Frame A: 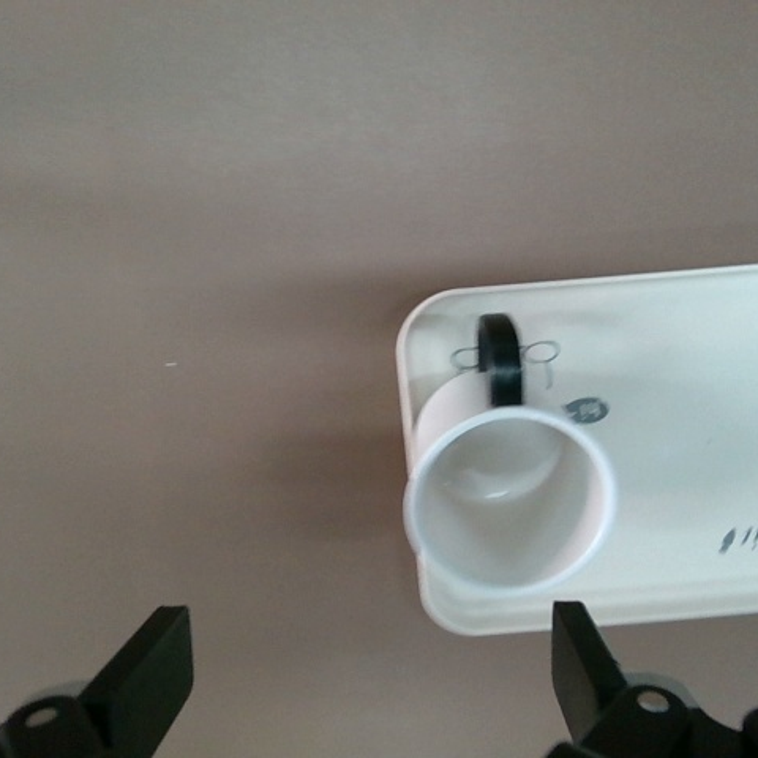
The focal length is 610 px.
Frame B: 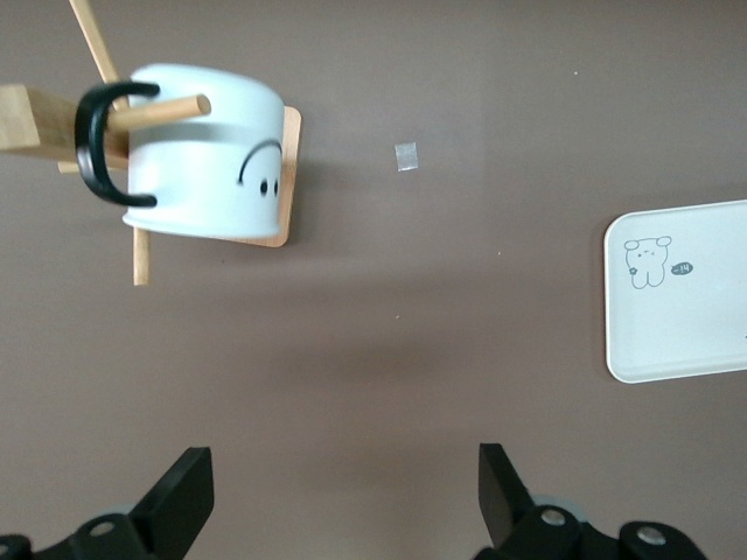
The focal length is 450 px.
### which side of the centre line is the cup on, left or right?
Left.

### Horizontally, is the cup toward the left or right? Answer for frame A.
Right.

